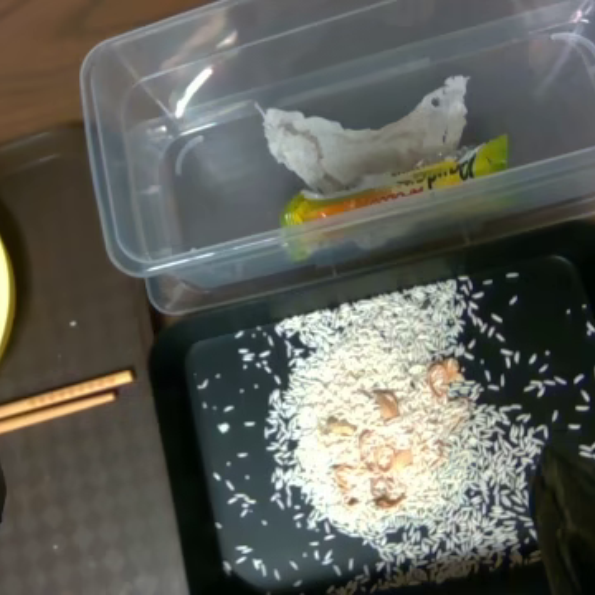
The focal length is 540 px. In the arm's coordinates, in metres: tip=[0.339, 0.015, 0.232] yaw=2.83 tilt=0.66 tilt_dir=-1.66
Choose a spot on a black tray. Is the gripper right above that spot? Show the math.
Black tray: pixel (582, 290)
Going straight down, the gripper lands at: (327, 433)
Offset right in the image ≈ 0.154 m
Offset up in the image ≈ 0.084 m
Image right, in the arm's axes = (cos(yaw), sin(yaw)) = (cos(2.83), sin(2.83)) = (-0.952, 0.307)
Image up, in the arm's axes = (-sin(yaw), cos(yaw)) = (-0.307, -0.952)
Move = offset right × image right + offset up × image up = 0.154 × (-0.952, 0.307) + 0.084 × (-0.307, -0.952) = (-0.172, -0.033) m
Goal = tip + move = (0.339, 0.015) + (-0.172, -0.033) = (0.167, -0.018) m
Length of the move = √((-0.172)² + (-0.033)²) = 0.175 m
Lined up (within 0.02 m)? 0.175 ≥ 0.02, so no
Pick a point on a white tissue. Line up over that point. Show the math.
White tissue: pixel (328, 154)
Going straight down, the gripper lands at: (327, 433)
Offset right in the image ≈ 0.006 m
Offset up in the image ≈ 0.168 m
Image right, in the arm's axes = (cos(yaw), sin(yaw)) = (cos(2.83), sin(2.83)) = (-0.952, 0.307)
Image up, in the arm's axes = (-sin(yaw), cos(yaw)) = (-0.307, -0.952)
Move = offset right × image right + offset up × image up = 0.006 × (-0.952, 0.307) + 0.168 × (-0.307, -0.952) = (-0.057, -0.158) m
Goal = tip + move = (0.339, 0.015) + (-0.057, -0.158) = (0.282, -0.143) m
Length of the move = √((-0.057)² + (-0.158)²) = 0.168 m
Lined up before the move (within 0.02 m)? 0.168 ≥ 0.02, so no
